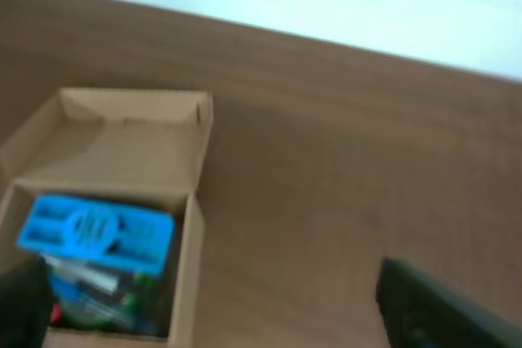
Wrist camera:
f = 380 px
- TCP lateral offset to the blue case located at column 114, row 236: Left: 9.7 centimetres.
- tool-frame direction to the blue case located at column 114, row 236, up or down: Down.
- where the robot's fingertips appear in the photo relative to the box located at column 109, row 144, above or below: Below.
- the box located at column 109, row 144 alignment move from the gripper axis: Left: 12.9 centimetres; down: 11.8 centimetres.
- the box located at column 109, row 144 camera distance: 43.8 centimetres.
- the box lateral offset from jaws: Left: 12.9 centimetres.
